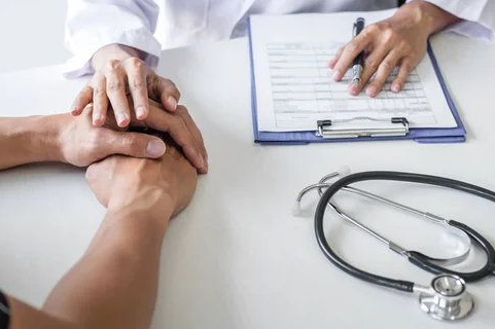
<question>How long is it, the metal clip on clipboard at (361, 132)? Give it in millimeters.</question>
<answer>102 mm</answer>
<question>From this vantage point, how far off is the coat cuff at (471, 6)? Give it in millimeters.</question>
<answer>1356 mm</answer>
